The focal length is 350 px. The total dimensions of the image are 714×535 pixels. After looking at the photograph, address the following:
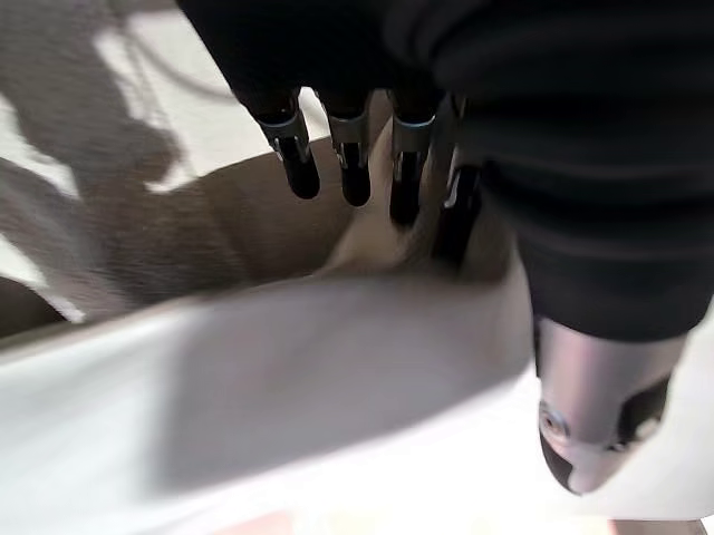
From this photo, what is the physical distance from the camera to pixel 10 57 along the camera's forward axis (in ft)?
0.58

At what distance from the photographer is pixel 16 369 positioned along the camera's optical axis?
0.14 m

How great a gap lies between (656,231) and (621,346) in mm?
29

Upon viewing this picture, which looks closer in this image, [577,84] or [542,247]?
[577,84]

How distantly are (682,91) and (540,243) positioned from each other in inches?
1.16

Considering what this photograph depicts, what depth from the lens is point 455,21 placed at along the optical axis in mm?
52

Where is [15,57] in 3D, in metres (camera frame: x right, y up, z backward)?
(-0.181, 0.120, -0.176)

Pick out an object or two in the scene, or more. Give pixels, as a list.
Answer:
- white cloth [336, 380]
- beige textured blanket [224, 233]

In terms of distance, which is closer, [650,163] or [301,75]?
[650,163]

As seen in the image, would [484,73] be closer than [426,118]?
Yes

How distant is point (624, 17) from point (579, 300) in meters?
0.05

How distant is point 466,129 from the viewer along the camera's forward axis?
0.06 m

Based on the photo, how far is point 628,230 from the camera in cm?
5.6

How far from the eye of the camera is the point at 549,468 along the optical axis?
0.368ft

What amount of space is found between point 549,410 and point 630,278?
4.9 centimetres

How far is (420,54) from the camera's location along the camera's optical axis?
0.06 metres

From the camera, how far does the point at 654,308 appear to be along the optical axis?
64 mm

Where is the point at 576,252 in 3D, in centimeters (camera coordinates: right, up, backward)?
(3.7, 0.6, -6.2)
